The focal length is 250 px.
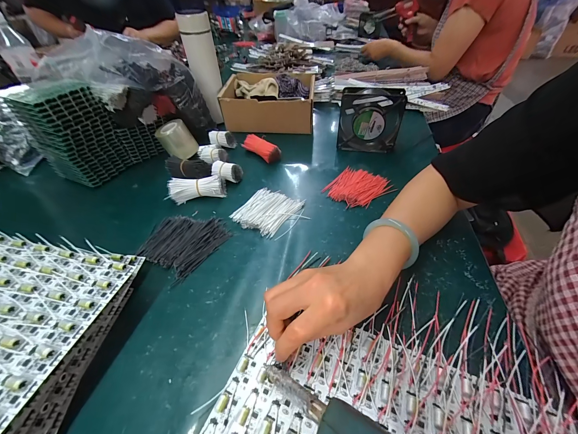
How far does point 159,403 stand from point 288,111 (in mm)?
537

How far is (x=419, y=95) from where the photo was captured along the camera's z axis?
66.7 cm

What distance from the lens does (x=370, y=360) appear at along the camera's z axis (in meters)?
0.25

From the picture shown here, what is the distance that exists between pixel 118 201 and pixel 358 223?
0.46 meters

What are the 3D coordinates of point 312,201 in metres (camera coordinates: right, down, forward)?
(0.040, -0.027, 0.428)

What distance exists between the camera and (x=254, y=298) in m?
0.31

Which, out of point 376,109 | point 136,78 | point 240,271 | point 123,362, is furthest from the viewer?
point 376,109

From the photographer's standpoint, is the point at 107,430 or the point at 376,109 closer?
the point at 107,430

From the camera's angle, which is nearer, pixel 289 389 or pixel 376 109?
pixel 289 389

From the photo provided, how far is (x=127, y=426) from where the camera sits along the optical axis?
22.1cm

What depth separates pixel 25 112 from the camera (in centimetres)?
35.8

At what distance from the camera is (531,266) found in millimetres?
421

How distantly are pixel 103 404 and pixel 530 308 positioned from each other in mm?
504

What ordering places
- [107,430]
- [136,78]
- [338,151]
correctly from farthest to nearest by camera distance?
1. [338,151]
2. [136,78]
3. [107,430]

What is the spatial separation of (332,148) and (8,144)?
2.128ft

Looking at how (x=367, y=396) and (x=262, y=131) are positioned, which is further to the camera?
(x=262, y=131)

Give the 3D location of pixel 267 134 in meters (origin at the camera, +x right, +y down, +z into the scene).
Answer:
(-0.052, -0.201, 0.596)

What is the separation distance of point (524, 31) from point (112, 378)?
4.377 feet

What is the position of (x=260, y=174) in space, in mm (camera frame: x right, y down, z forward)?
(-56, -85, 492)

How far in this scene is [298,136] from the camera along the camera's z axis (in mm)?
603

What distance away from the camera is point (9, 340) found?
21.3cm

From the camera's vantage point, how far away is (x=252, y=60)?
89.6 cm

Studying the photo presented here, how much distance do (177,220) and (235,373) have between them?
9.59 inches
